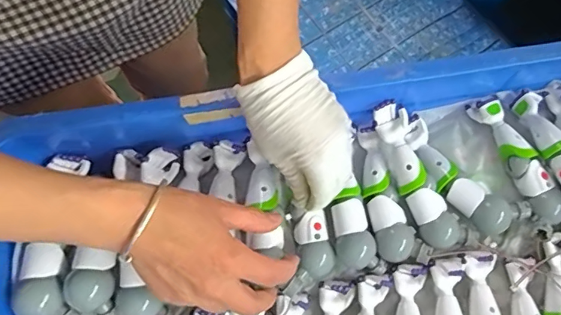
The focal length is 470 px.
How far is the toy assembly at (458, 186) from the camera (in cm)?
46.3
